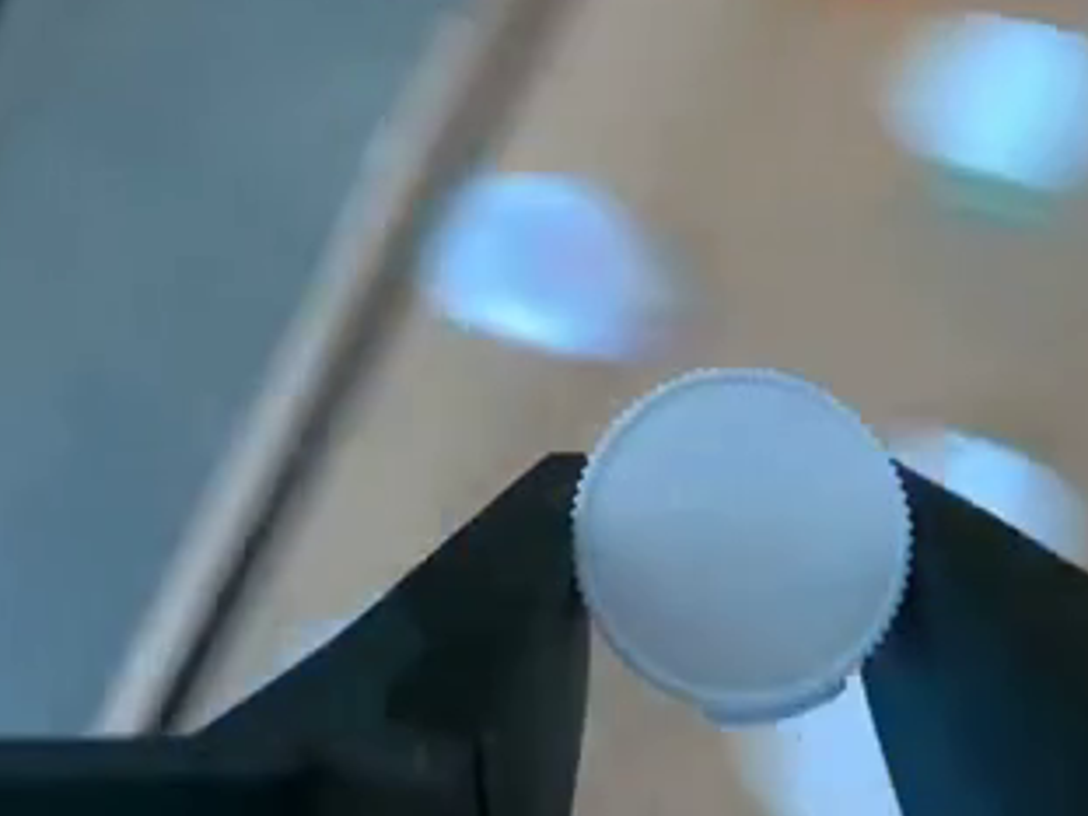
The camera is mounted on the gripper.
- viewer distance to the white cap: 8.7 cm
- object width the white cap: 2.6 cm
